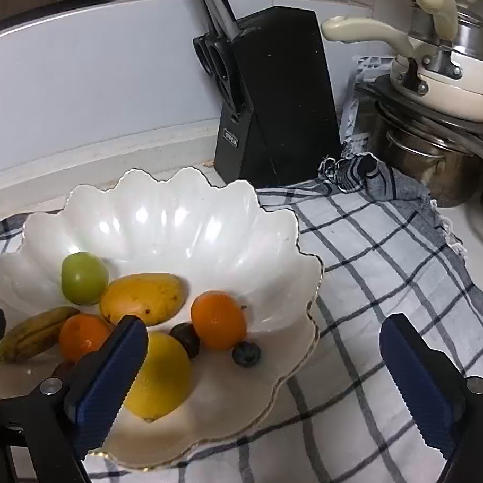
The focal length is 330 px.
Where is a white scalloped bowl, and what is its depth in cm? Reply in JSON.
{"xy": [183, 226], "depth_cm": 33.2}
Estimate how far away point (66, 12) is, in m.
0.286
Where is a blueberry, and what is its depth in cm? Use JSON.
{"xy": [183, 331], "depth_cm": 23.7}
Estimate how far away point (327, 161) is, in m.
0.444
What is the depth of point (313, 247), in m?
0.358
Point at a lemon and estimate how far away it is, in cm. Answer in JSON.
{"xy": [159, 389], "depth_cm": 18.0}
